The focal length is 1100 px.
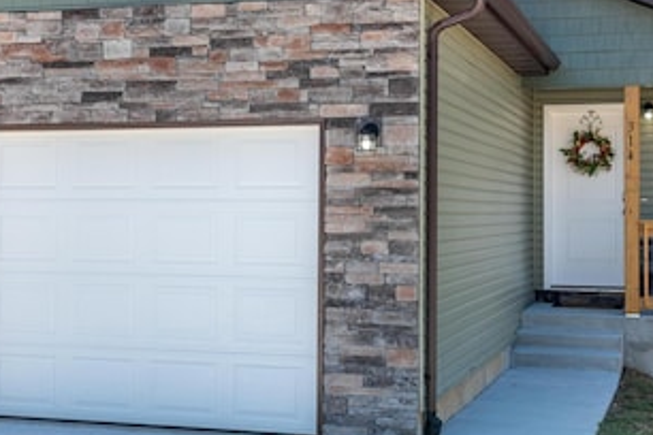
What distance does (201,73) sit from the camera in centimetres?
766

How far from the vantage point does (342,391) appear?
24.2ft

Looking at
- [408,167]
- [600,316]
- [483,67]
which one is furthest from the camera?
[600,316]

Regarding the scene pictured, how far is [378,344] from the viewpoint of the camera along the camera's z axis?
7.28 meters

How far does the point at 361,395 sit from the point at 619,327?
459 centimetres

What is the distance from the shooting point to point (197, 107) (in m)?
7.66

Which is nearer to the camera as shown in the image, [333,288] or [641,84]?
[333,288]

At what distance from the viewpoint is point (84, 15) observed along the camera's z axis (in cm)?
789

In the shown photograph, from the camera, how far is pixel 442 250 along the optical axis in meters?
8.05

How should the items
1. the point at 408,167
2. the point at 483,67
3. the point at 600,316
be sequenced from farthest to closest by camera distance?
the point at 600,316 > the point at 483,67 > the point at 408,167

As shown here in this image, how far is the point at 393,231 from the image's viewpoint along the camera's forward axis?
7.28 metres

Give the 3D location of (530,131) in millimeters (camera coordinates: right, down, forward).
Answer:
(2280, -969, 12318)

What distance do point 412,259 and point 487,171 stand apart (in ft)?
9.45

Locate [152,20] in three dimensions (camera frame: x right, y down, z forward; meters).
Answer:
(-1.23, -1.40, 7.74)

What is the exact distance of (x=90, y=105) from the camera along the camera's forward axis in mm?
7899

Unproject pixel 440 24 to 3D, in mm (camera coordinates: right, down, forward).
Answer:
(778, -1317, 7476)

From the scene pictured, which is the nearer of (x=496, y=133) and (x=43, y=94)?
(x=43, y=94)

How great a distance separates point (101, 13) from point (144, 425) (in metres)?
2.99

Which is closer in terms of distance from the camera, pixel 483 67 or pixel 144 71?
pixel 144 71

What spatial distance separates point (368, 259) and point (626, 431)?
2.48 metres

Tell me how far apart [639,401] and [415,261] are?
3421mm

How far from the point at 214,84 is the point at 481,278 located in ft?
10.6

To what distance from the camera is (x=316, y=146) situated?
7526 millimetres
